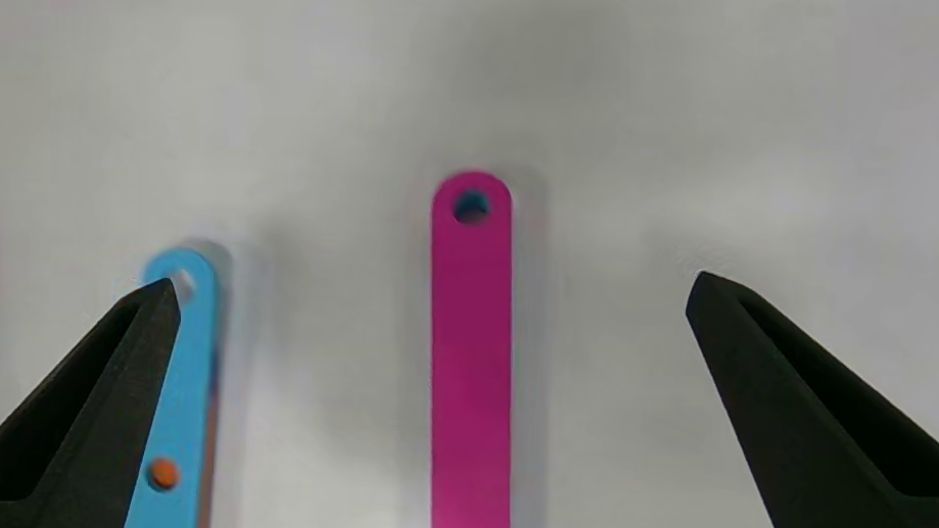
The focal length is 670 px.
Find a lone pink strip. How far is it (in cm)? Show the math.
Pixel: (471, 422)
Edge pixels: (431, 424), (510, 424)
Span in pixels = 510 - 431 = 79 px
Actual span ≈ 1.9 cm
Depth = focal length × actual span / span in pixels = 670 × 1.9 / 79 = 16.1 cm
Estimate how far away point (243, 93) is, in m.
0.181
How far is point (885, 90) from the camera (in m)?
0.162
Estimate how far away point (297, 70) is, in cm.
17.9
